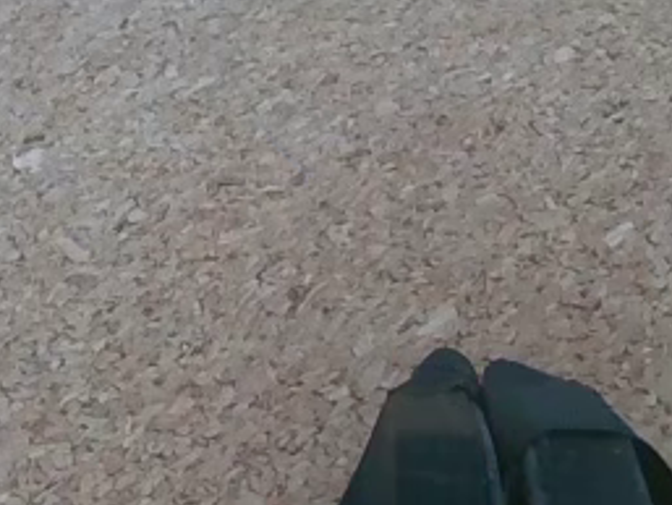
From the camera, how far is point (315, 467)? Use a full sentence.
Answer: From where the picture was taken, point (315, 467) is about 4.2 in away.
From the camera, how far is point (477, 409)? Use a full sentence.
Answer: From where the picture was taken, point (477, 409) is about 3.4 in away.
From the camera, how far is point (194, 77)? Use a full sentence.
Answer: From where the picture was taken, point (194, 77) is about 6.1 in away.
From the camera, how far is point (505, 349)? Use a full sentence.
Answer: From where the picture was taken, point (505, 349) is about 4.5 in away.
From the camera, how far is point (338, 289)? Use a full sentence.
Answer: From where the picture was taken, point (338, 289) is about 4.9 in away.
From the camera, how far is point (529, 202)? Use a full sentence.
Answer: From where the picture was taken, point (529, 202) is about 5.1 in away.
